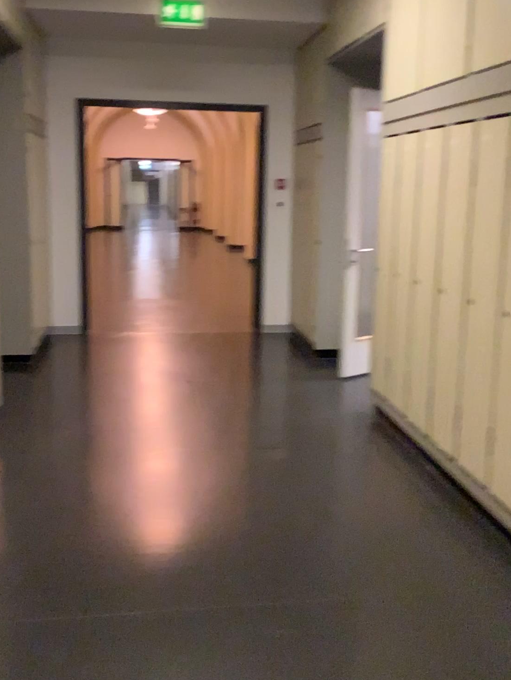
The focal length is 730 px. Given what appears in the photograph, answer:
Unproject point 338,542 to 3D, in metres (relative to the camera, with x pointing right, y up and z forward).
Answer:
(0.34, -0.83, 3.09)

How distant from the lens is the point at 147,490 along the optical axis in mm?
3541

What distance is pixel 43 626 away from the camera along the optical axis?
2.47 m

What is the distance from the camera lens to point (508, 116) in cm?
302

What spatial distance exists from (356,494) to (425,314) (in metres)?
0.96

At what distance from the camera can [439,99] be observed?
3.49 meters

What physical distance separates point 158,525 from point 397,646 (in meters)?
1.17

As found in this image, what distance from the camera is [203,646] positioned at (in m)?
2.39

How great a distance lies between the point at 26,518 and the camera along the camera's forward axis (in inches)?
126

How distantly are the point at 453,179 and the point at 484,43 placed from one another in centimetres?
64

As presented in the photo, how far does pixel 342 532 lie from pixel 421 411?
0.92m

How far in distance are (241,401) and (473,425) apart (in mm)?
2027

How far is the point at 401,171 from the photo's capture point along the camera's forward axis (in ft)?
12.8

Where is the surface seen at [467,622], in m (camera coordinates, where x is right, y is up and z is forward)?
(0.72, -0.96, 2.57)

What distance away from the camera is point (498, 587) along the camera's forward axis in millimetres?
2789

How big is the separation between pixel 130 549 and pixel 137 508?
385mm

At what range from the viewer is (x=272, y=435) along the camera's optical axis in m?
4.36

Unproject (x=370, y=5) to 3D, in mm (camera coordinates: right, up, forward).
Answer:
(711, 2077, 4441)
